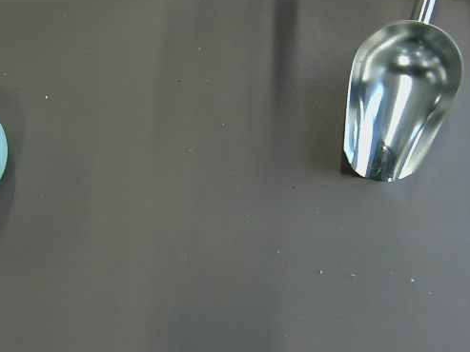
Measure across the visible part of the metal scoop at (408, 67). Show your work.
Physical size ≈ 9.7 cm
Edge pixels: (354, 59), (461, 76)
Size in the image = √((461 - 354)² + (76 - 59)²) = 108 px
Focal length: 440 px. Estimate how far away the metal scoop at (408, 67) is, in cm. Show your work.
Distance from the camera = focal length · physical size / size in the image = 440 · 9.7 / 108 = 39.5 cm
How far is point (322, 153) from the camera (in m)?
0.436
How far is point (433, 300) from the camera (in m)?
0.392
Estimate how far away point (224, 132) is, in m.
0.453
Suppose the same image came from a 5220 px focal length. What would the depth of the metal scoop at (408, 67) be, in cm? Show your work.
Distance from the camera = focal length · physical size / size in the image = 5220 · 9.7 / 108 = 468.8 cm
